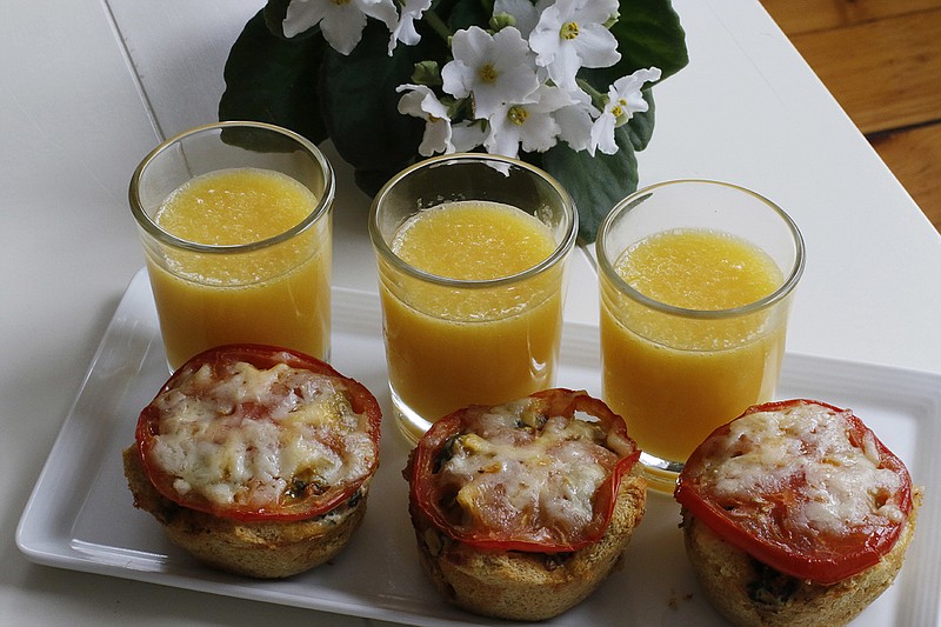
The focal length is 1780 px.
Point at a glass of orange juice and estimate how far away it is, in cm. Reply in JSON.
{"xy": [692, 312], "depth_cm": 50.5}
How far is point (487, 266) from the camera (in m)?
0.54
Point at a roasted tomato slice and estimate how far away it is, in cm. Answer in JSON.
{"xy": [259, 434], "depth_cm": 50.7}
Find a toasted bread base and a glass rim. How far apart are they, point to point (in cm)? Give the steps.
Toasted bread base: pixel (246, 535), depth: about 49.8 cm
Glass rim: pixel (473, 282), depth: about 51.6 cm
Offset in the image plane: about 9.5 cm
Depth offset = 51.6 - 49.8 = 1.8 cm
Straight-line distance = sqrt(offset in the image plane^2 + depth offset^2) = sqrt(9.5^2 + 1.8^2) = 9.7 cm
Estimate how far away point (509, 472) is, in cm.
50.1
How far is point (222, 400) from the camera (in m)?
0.52
